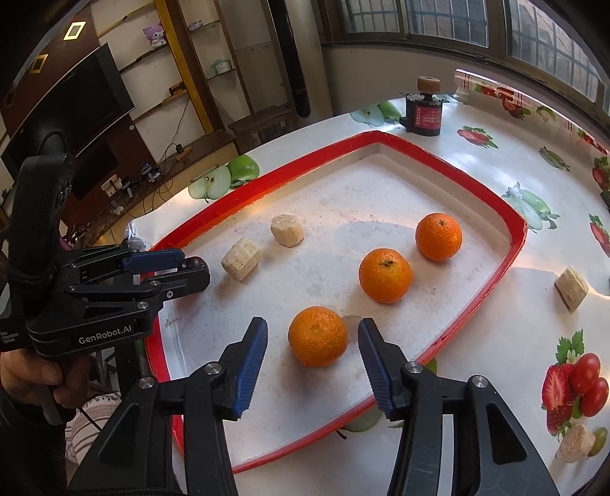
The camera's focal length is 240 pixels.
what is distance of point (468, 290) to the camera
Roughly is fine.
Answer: 145 mm
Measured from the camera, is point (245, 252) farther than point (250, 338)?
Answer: Yes
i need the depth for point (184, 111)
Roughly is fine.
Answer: 1411 mm
